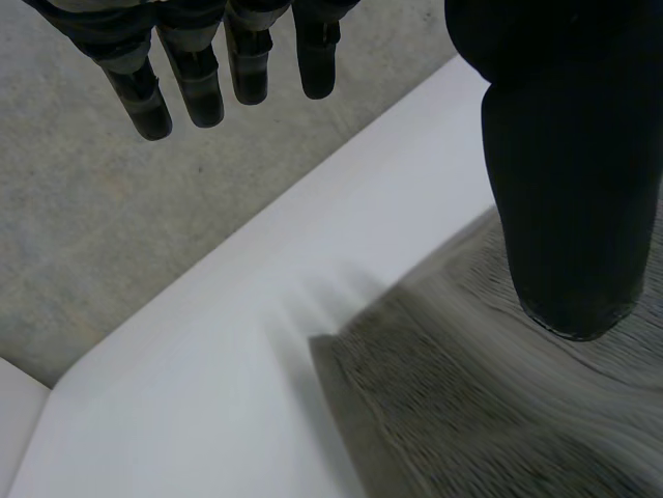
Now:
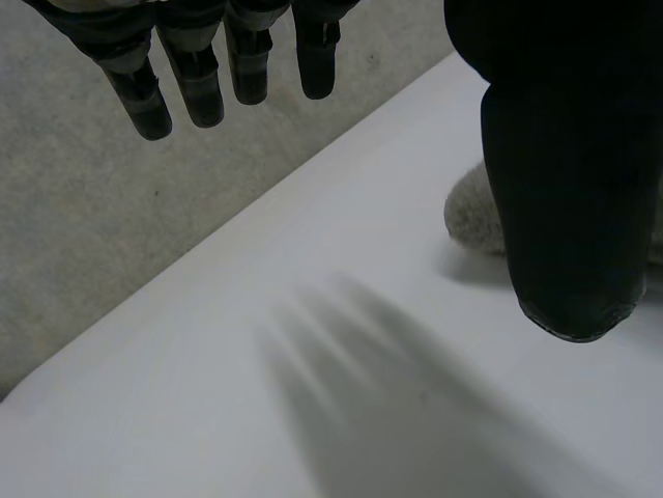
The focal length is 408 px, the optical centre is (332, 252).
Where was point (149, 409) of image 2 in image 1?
[216, 407]
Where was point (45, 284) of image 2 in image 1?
[88, 269]
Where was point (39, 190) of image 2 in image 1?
[80, 168]
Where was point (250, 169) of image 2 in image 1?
[297, 142]
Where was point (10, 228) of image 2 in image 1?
[52, 210]
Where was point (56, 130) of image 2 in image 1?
[95, 102]
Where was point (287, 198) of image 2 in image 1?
[342, 172]
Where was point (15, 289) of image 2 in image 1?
[59, 274]
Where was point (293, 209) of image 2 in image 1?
[352, 183]
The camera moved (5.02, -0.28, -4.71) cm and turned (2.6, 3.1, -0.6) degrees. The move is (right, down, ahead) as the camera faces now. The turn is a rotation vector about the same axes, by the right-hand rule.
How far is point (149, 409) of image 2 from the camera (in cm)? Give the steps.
Match in image 1: (216, 407)
Lens distortion: small
Corrected for the turn = (216, 407) rotated by (-2.6, -3.1, 0.6) degrees = (188, 430)
Parallax in x = 188 - 149 = 39 px
Pixels from centre = 188 - 332 = -144 px
Depth = (focal length · move right - pixels from centre · move ahead) / parallax = (408 · 5.02 - (-144) · (-4.71)) / 39 = (2048.16 - 678.24) / 39 = 1369.92 / 39 = 35.1 cm
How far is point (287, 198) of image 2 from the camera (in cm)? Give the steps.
Match in image 1: (342, 172)
Lens distortion: small
Corrected for the turn = (342, 172) rotated by (-2.6, -3.1, 0.6) degrees = (321, 191)
Parallax in x = 321 - 287 = 34 px
Pixels from centre = 321 - 332 = -11 px
Depth = (focal length · move right - pixels from centre · move ahead) / parallax = (408 · 5.02 - (-11) · (-4.71)) / 34 = (2048.16 - 51.81) / 34 = 1996.35 / 34 = 58.7 cm
